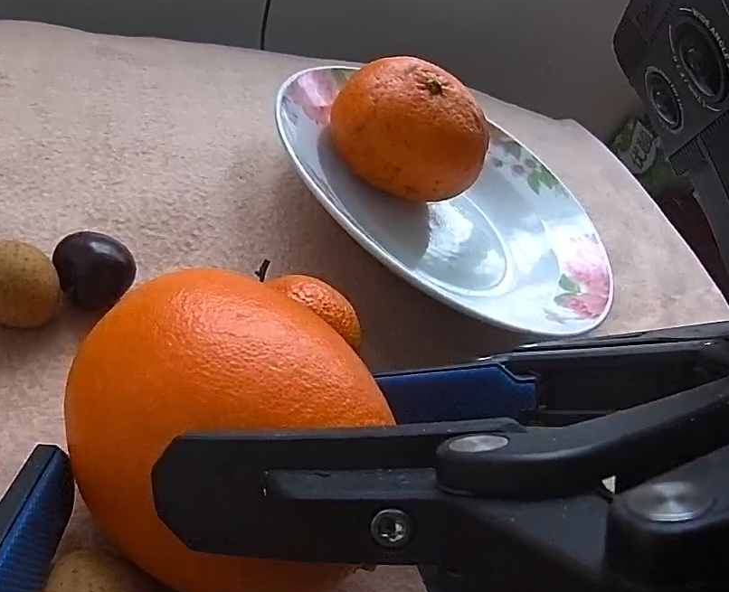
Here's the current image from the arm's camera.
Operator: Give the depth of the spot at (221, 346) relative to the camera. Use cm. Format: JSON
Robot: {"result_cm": 9.3}
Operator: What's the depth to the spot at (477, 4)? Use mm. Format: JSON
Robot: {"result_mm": 547}
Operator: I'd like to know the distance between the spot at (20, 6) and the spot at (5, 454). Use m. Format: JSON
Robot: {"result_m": 0.384}
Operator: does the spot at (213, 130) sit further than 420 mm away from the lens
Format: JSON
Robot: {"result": false}
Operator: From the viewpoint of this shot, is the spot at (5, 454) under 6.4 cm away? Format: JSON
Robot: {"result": false}
